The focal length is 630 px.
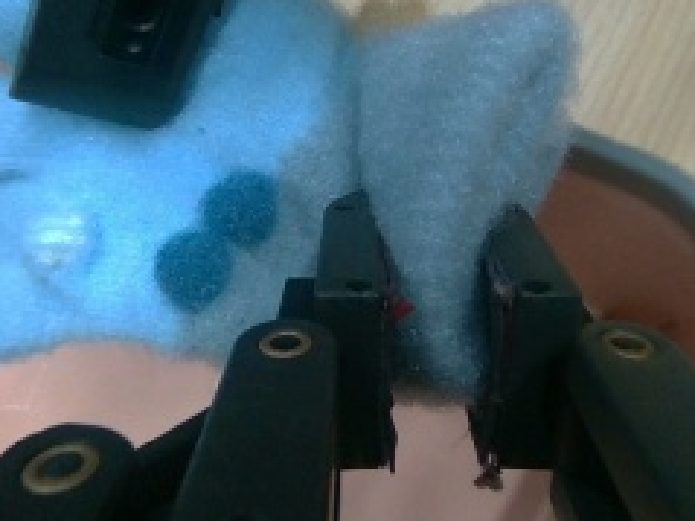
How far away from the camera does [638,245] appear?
135 mm

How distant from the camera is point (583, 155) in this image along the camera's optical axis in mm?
124

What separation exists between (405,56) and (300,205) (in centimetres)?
2.8

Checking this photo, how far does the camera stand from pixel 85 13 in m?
0.09

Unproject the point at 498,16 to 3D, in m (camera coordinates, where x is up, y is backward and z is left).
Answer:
(0.036, -0.092, -0.023)

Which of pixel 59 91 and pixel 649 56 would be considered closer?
pixel 59 91

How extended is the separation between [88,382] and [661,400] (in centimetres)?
22.5

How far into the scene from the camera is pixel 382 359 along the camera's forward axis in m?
0.08

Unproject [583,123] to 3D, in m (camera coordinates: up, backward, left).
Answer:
(0.048, -0.218, -0.083)

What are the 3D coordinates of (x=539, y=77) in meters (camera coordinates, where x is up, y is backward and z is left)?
(0.027, -0.092, -0.029)

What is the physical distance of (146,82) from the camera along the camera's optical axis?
0.10 metres

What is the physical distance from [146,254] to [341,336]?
4.1 centimetres

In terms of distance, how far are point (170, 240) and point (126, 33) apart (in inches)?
1.24

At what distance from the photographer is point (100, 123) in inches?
4.13

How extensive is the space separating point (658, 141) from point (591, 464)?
170mm

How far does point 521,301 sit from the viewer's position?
74mm

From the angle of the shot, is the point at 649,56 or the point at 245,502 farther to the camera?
the point at 649,56

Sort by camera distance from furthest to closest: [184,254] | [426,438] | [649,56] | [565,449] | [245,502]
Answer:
1. [649,56]
2. [426,438]
3. [184,254]
4. [565,449]
5. [245,502]

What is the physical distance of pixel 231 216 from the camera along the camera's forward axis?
0.318 feet

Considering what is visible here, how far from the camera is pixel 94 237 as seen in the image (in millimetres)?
111

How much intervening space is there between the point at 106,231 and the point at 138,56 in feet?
0.10

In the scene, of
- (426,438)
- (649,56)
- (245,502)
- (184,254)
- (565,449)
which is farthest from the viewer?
(649,56)

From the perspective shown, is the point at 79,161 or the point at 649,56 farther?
the point at 649,56
